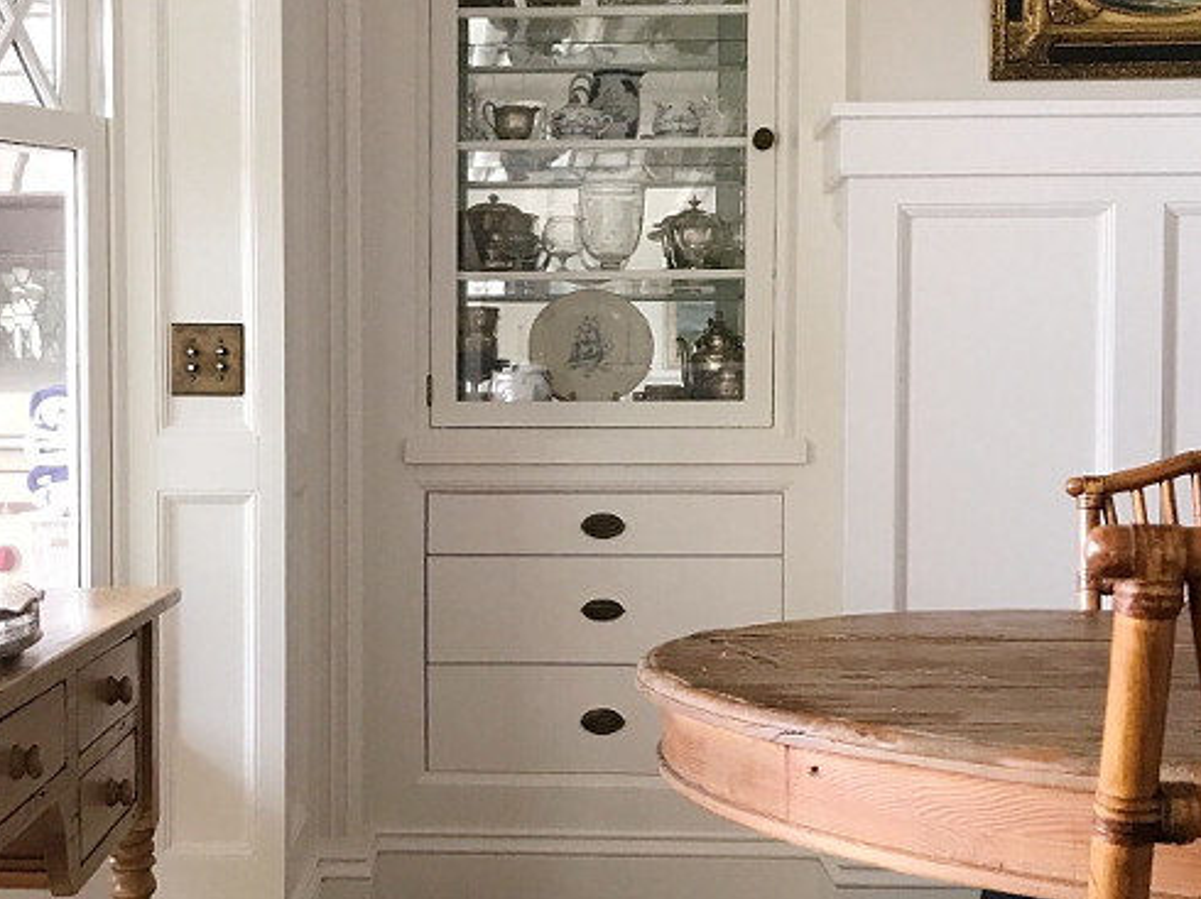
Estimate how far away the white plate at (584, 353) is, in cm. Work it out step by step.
Edge pixels: (528, 346), (654, 346)
Real span ≈ 27.2 cm
Span in the image = 654 - 528 = 126 px
Focal length ≈ 1540 px
Distance = focal length · real span / span in the image = 1540 · 27.2 / 126 = 332.4 cm
